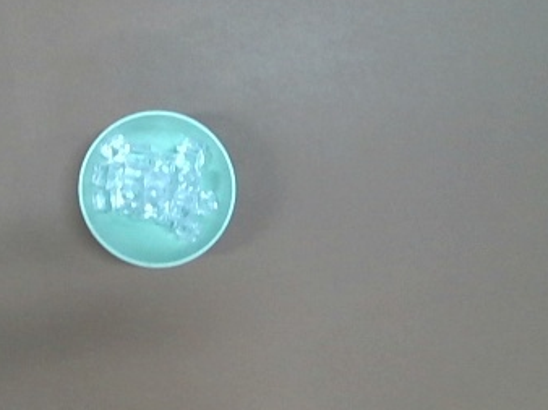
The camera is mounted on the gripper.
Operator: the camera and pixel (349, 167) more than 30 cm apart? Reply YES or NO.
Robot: YES
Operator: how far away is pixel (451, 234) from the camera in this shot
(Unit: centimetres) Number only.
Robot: 63.0
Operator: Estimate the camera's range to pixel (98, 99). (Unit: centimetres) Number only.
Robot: 56.2
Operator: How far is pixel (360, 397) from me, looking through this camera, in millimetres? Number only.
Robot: 639
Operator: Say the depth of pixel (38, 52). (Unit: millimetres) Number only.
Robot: 548
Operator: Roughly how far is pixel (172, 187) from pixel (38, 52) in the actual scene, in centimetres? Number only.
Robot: 17.3
